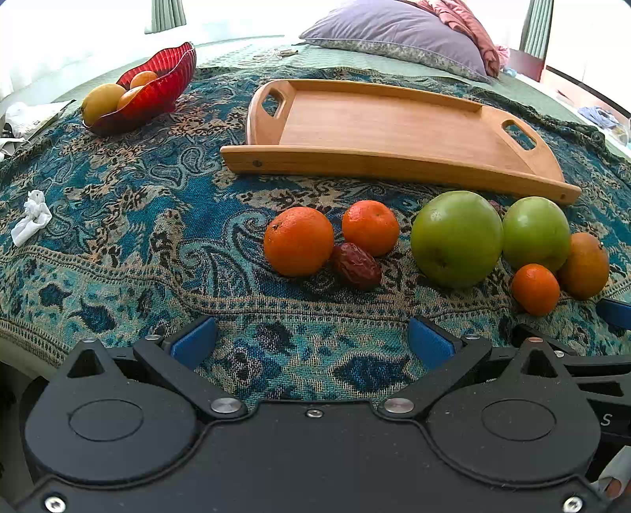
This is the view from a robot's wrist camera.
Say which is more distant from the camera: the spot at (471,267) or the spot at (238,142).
spot at (238,142)
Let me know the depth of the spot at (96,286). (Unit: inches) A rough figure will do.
6
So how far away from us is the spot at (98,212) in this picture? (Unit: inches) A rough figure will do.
8
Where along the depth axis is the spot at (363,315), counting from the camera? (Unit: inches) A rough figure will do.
6
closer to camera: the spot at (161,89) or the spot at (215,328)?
spot at (215,328)
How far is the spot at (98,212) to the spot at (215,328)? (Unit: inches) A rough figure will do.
7
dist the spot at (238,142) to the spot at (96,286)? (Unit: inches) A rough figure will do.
8
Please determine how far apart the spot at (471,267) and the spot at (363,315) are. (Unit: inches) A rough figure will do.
3
